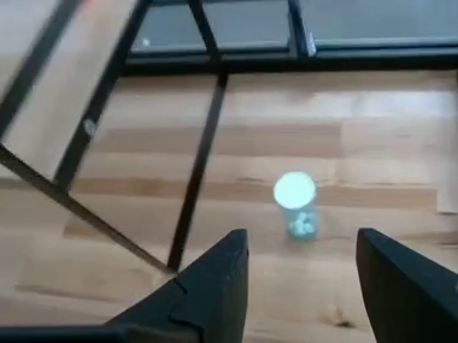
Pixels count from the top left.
Query: Quick check: the white cap wider than 13 millimeters? True or false?
Result: True.
